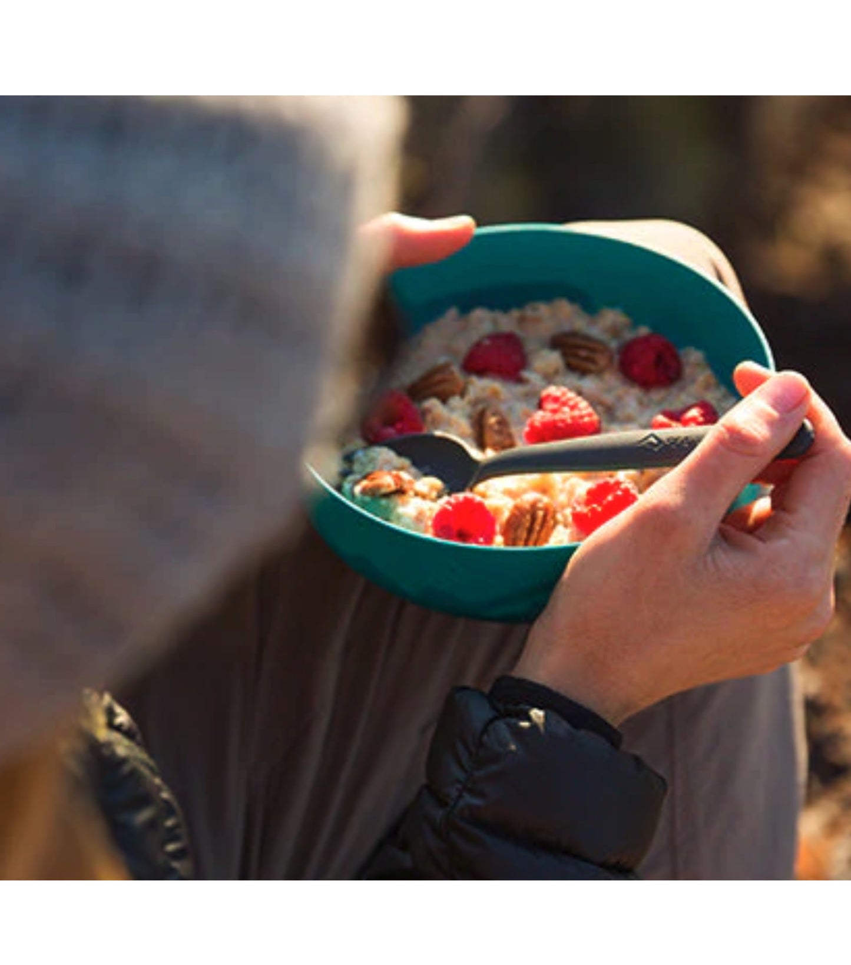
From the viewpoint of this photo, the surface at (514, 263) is 80.5 cm away.
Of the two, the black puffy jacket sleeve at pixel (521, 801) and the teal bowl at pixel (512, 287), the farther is the teal bowl.
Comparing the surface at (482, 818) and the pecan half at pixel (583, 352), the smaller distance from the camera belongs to the surface at (482, 818).
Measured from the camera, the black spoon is 70.9 cm away.
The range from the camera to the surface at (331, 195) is 49.7 cm.
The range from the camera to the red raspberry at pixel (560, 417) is 74.4 cm.
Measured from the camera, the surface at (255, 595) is 74.2 cm away.
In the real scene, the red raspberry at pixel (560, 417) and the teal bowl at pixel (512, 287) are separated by 9.0 cm, point to point.
